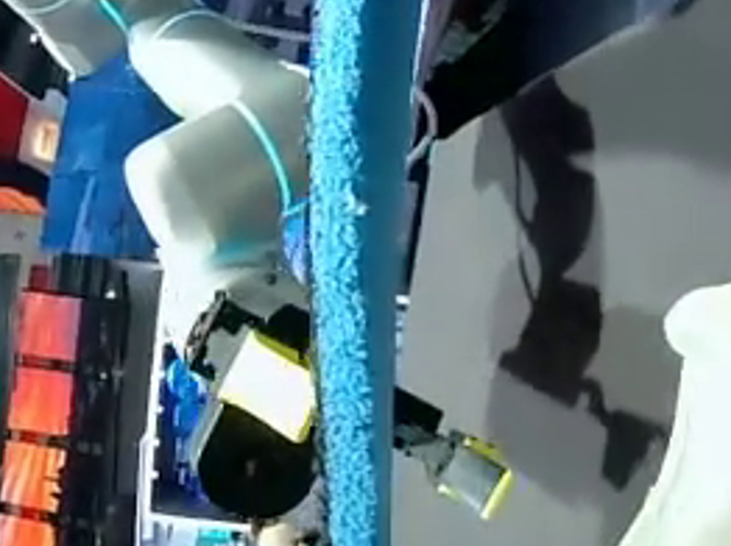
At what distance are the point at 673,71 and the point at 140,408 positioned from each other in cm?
576.2

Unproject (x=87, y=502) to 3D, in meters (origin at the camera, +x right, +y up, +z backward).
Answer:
(-2.818, -2.166, -5.107)

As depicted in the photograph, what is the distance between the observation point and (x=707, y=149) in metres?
0.333

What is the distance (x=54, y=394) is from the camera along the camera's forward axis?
522.6cm

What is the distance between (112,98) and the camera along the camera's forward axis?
2.190m

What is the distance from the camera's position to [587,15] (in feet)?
6.592

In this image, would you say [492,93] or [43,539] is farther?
[43,539]

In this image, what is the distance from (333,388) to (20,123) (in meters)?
6.571

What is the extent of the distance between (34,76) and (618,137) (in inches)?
257.76

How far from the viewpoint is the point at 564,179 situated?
52.1cm

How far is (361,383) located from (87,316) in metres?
6.046

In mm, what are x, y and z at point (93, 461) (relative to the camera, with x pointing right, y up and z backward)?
(-2730, -1751, -5203)

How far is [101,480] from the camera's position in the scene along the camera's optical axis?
17.003 feet

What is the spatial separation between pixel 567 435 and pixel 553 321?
0.106 metres

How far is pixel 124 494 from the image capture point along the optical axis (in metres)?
5.202

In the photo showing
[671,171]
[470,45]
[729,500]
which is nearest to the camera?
[729,500]

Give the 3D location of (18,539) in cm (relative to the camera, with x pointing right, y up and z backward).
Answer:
(-360.9, -250.8, -480.9)

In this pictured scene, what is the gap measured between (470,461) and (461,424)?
40.5 centimetres

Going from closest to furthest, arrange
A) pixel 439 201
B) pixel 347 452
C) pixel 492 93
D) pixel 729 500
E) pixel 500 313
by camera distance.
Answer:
1. pixel 347 452
2. pixel 729 500
3. pixel 500 313
4. pixel 439 201
5. pixel 492 93

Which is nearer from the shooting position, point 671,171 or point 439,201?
point 671,171

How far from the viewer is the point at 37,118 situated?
5409mm

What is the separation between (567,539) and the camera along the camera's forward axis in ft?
1.317

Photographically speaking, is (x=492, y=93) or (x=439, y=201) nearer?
(x=439, y=201)
